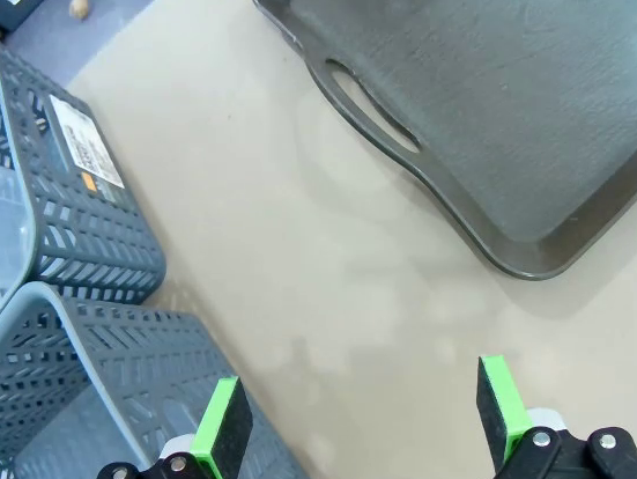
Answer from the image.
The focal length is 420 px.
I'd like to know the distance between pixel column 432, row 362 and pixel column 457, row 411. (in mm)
Just about 33 mm.
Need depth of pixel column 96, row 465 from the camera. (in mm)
266 mm, roughly.
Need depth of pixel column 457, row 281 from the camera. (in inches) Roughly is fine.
It's roughly 9 in from the lens.
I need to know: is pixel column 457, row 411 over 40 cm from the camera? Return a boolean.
false
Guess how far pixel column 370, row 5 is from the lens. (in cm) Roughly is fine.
27 cm from the camera.
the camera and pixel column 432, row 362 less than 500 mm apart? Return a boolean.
true
